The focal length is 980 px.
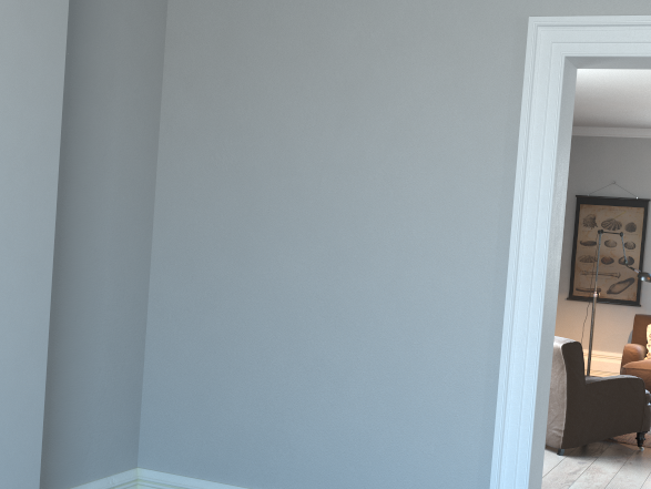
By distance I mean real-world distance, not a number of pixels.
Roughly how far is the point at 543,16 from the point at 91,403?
7.31 ft

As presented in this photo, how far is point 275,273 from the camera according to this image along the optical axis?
12.7ft

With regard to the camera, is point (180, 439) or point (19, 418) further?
point (180, 439)

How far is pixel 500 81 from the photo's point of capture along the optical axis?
3.51 meters

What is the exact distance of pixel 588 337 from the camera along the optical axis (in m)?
10.4

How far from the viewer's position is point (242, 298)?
395cm

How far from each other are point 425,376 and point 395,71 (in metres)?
1.14

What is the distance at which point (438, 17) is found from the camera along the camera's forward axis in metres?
3.62

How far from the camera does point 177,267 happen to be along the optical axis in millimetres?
4080

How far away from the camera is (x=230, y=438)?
3957mm

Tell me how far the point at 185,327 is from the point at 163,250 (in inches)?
13.2

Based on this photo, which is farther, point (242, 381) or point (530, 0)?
point (242, 381)

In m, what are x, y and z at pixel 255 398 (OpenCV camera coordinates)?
(-0.28, 0.61, 3.91)

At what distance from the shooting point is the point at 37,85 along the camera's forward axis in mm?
3077

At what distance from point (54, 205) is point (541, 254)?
1636 mm

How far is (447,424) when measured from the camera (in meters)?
3.56

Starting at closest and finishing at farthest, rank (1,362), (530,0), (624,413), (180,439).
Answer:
(1,362) → (530,0) → (180,439) → (624,413)

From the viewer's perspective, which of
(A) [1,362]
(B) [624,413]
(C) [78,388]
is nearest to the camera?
(A) [1,362]

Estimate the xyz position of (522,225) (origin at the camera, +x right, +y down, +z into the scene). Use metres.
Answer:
(0.70, -0.07, 3.44)

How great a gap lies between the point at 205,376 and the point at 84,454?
0.55 meters

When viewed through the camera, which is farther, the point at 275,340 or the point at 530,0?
the point at 275,340

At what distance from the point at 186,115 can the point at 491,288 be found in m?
1.46

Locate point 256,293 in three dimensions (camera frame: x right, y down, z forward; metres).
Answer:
(-0.27, 0.19, 3.92)
